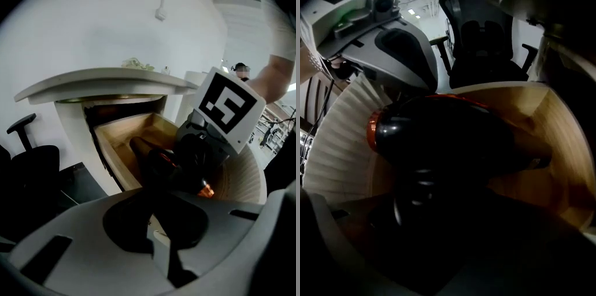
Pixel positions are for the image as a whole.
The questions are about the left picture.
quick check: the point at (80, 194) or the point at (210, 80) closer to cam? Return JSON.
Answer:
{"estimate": "point at (210, 80)"}
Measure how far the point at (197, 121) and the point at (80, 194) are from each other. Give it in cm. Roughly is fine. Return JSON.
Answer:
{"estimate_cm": 144}
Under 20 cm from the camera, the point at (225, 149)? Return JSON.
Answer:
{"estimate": true}
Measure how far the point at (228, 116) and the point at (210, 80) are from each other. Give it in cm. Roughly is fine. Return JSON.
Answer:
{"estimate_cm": 5}
